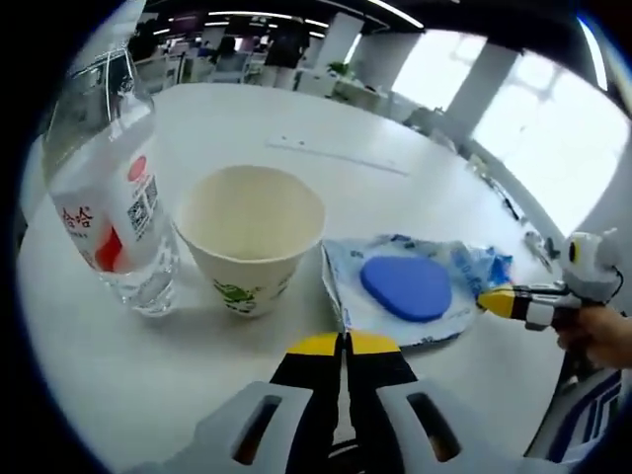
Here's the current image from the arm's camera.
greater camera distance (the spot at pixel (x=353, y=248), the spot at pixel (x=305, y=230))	The spot at pixel (x=353, y=248)
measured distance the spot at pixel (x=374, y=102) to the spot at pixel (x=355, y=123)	2845 mm
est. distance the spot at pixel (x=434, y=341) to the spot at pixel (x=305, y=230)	146 mm
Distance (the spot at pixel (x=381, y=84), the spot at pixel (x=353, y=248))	4805 mm
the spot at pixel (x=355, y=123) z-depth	571 mm
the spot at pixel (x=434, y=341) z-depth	157 mm
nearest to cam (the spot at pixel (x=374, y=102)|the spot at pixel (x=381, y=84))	The spot at pixel (x=374, y=102)
